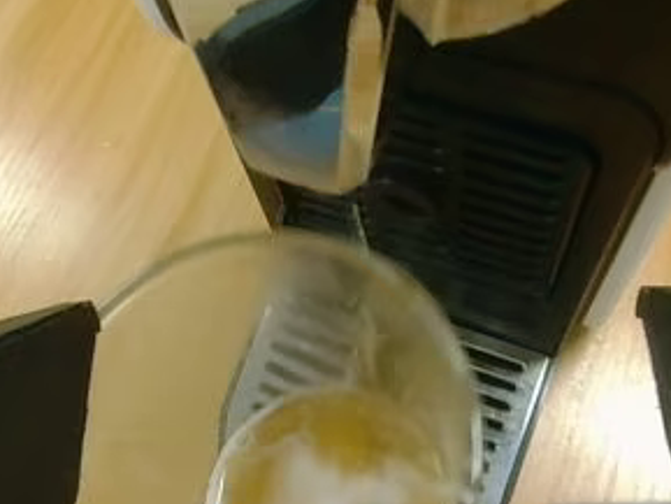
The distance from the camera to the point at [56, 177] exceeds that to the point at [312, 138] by 7.5 inches.
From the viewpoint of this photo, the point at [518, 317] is 6.9 inches away.
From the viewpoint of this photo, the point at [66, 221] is 10.4 inches away.
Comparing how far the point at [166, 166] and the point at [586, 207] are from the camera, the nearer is the point at [586, 207].
